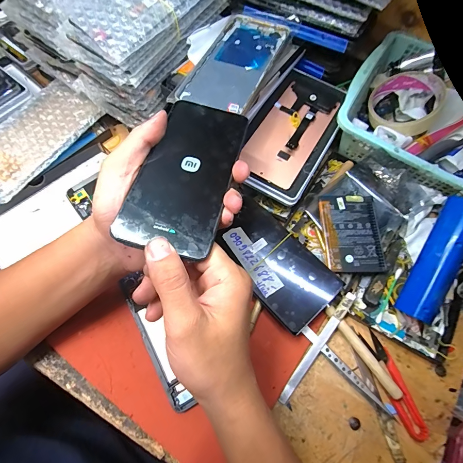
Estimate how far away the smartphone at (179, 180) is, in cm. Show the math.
Edges: (183, 100), (140, 248)
Physical size across the line of sight: about 12.9 cm
Size in the image = sqrt((183 - 140)^2 + (248 - 100)^2) = 154 px
Focal length: about 300 px
Distance = focal length * physical size / size in the image = 300 * 12.9 / 154 = 25.1 cm
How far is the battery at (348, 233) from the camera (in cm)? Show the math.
Edges: (352, 195), (352, 273)
Physical size across the line of sight: about 8.8 cm
Size in the image = 273 - 195 = 78 px
Distance = focal length * physical size / size in the image = 300 * 8.8 / 78 = 33.8 cm
